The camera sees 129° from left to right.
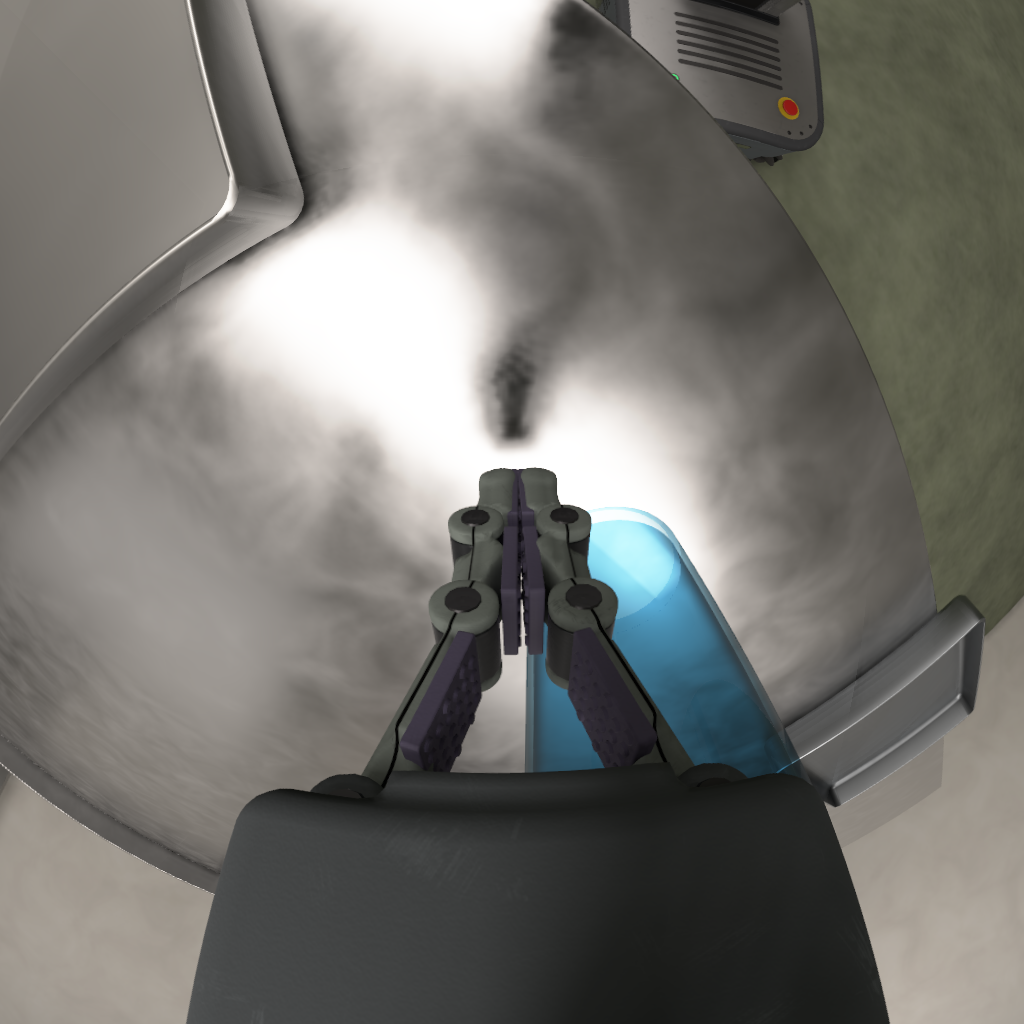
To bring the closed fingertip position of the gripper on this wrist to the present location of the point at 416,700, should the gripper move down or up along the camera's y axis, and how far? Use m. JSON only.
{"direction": "down", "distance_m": 0.029}

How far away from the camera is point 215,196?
116 mm

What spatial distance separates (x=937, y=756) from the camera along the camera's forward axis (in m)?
0.471

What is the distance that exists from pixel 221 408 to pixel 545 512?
0.147m

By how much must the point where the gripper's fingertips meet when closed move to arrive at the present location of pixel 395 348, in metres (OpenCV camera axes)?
(-0.045, -0.064, 0.016)

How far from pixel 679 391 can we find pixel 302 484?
16.2 centimetres

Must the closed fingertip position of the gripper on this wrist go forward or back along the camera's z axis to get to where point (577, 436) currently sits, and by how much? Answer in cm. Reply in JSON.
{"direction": "forward", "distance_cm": 3.6}

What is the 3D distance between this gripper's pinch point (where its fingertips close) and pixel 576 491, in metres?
0.056

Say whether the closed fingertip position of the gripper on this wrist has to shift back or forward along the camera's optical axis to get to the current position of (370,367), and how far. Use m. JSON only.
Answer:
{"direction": "forward", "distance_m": 0.020}

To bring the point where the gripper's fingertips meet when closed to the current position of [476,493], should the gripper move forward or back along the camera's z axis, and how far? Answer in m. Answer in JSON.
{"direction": "forward", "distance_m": 0.048}

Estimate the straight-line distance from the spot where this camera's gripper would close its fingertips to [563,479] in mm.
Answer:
52

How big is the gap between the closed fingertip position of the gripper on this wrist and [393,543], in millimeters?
83

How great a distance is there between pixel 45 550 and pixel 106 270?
0.224 metres

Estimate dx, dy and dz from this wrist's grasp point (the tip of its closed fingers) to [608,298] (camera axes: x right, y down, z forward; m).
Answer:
(0.032, -0.080, 0.008)

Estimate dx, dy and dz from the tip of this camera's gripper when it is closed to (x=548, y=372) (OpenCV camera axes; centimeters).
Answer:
(1.1, -5.5, 2.2)

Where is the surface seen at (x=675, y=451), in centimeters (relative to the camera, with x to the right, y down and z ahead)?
(6.8, -2.5, 17.9)

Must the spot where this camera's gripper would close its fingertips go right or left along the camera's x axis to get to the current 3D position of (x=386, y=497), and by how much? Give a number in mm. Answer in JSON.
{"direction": "left", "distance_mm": 56}

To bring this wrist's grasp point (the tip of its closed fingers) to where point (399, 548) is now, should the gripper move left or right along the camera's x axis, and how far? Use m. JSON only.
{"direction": "left", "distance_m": 0.053}

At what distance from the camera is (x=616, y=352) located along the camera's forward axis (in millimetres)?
158

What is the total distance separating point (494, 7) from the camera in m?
0.087
